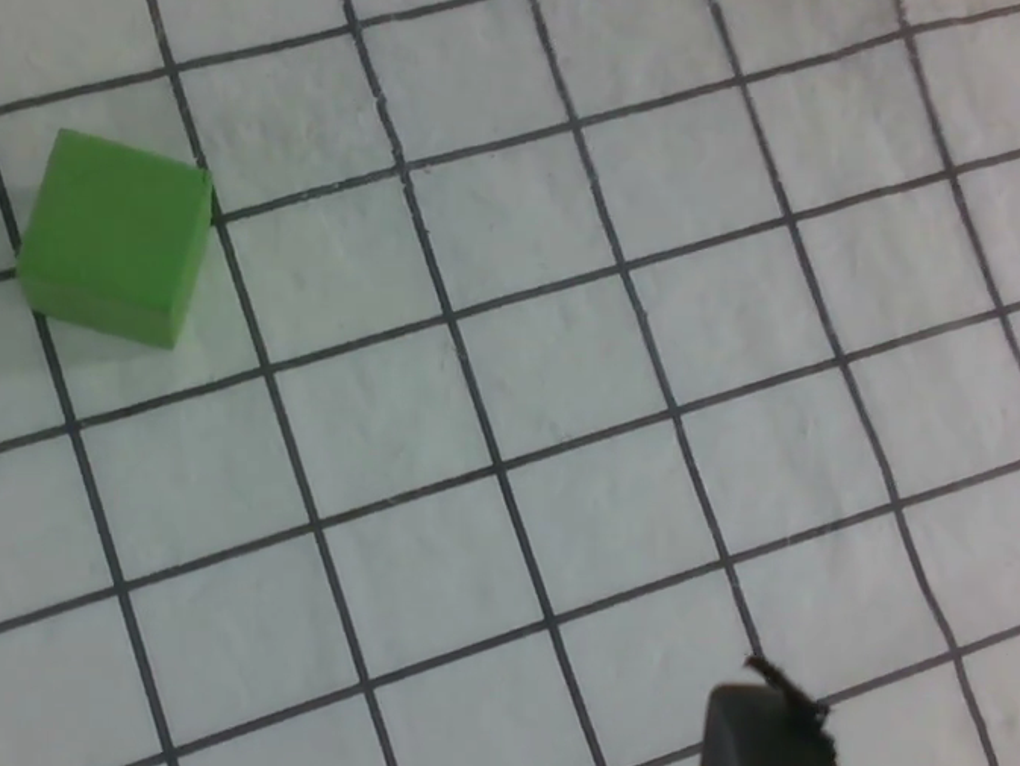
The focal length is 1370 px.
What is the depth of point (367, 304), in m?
0.350
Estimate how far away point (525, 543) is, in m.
0.344
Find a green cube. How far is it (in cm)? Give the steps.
Position in the image: (115, 234)
Edge pixels: (90, 328), (142, 149)
Size in pixels = √((142 - 90)² + (328 - 149)²) = 186 px
Physical size ≈ 4.5 cm
Depth = focal length · physical size / size in pixels = 1370 · 4.5 / 186 = 33.1 cm
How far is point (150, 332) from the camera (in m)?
0.328
